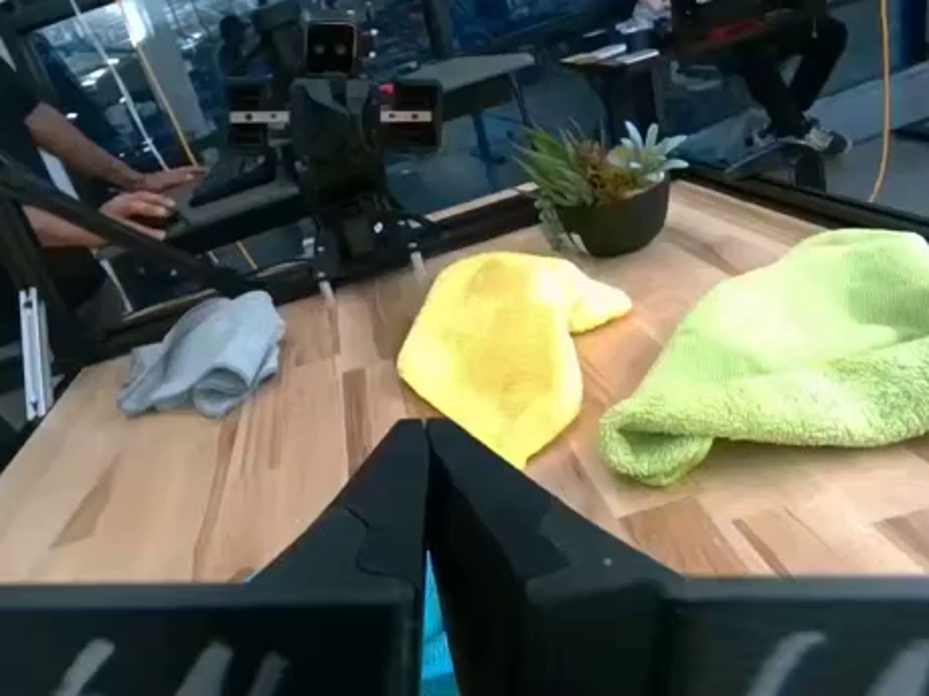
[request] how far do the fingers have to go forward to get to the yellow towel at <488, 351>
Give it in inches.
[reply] 13.1 inches in the pointing direction.
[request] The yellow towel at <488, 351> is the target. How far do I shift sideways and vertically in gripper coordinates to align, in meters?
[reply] It's 0.072 meters right and 0.117 meters down.
